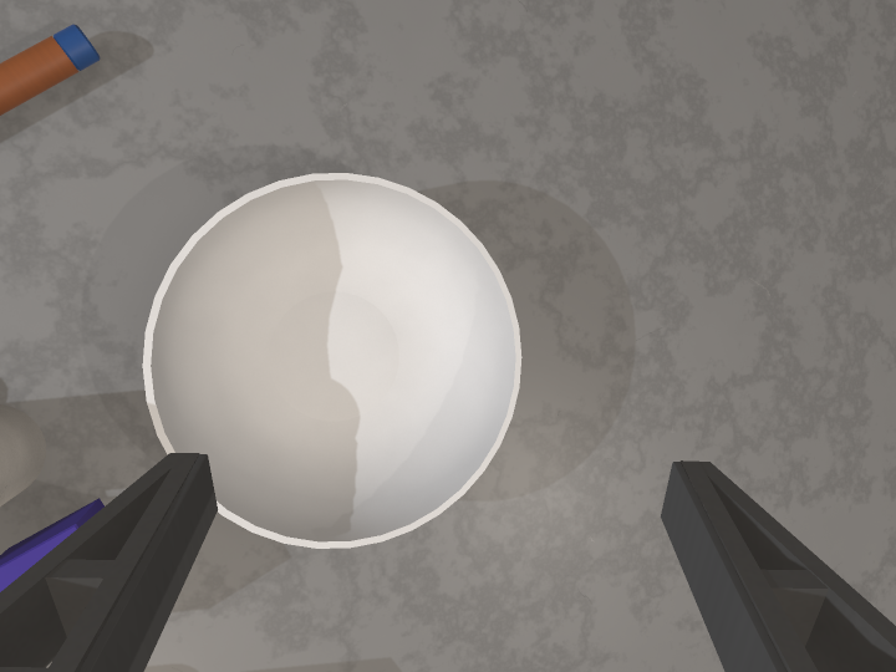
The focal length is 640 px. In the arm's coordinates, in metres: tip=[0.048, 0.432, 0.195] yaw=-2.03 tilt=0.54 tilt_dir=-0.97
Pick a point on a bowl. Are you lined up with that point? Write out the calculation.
Bowl: at (334, 359)
Going straight down, the gripper lands at: (305, 368)
Offset right in the image ≈ 0.014 m
Offset up in the image ≈ 0.005 m
Image right, in the arm's axes = (cos(yaw), sin(yaw)) = (cos(-2.03), sin(-2.03)) = (-0.443, -0.896)
Image up, in the arm's axes = (-sin(yaw), cos(yaw)) = (0.896, -0.443)
Move = offset right * image right + offset up * image up = 0.014 * (-0.443, -0.896) + 0.005 * (0.896, -0.443) = (-0.002, -0.015) m
Goal = tip + move = (0.048, 0.432) + (-0.002, -0.015) = (0.046, 0.417) m
Length of the move = sqrt((-0.002)^2 + (-0.015)^2) = 0.015 m
Lined up (within 0.02 m)? 0.015 < 0.02, so yes
